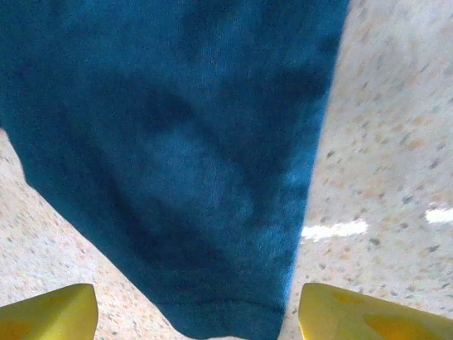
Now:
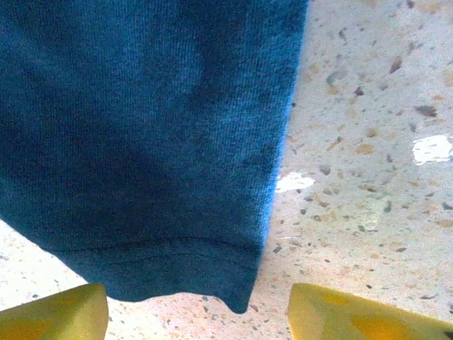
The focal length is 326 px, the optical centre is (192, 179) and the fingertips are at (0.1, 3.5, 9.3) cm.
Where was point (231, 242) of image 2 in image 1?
[264, 304]
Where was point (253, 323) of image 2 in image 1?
out of view
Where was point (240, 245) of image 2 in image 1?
[270, 306]
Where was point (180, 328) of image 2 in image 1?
out of view
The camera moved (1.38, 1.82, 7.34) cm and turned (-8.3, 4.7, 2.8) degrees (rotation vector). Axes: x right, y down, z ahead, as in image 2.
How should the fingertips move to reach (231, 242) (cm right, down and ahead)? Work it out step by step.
Match in image 1: (264, 304)
Lens distortion: small
With the camera's turn undone = (264, 304) rotated by (8.3, -4.7, -2.8) degrees = (238, 248)
Disparity in x = 238 - 231 = 7 px, too small to triangulate
Estimated depth ≈ 10.9 cm
Right of the camera = (x - centre x) × depth / focal length = (231 - 192) × 10.9 / 326 = 1.3 cm
Down from the camera = (y - centre y) × depth / focal length = (242 - 179) × 10.9 / 326 = 2.1 cm
Offset = (right, down, depth) - fingertips = (1.3, 2.1, 10.9) - (0.1, 3.5, 9.3) = (1.2, -1.4, 1.6) cm
Between the fingers? no
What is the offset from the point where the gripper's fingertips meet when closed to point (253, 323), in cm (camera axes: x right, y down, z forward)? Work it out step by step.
Match in image 1: out of view, so can't triangulate
Estimated depth ≈ 13.2 cm
Right of the camera = (x - centre x) × depth / focal length = (253 - 192) × 13.2 / 326 = 2.5 cm
Down from the camera = (y - centre y) × depth / focal length = (323 - 179) × 13.2 / 326 = 5.8 cm
Offset = (right, down, depth) - fingertips = (2.5, 5.8, 13.2) - (0.1, 3.5, 9.3) = (2.4, 2.3, 3.9) cm
Between the fingers? no
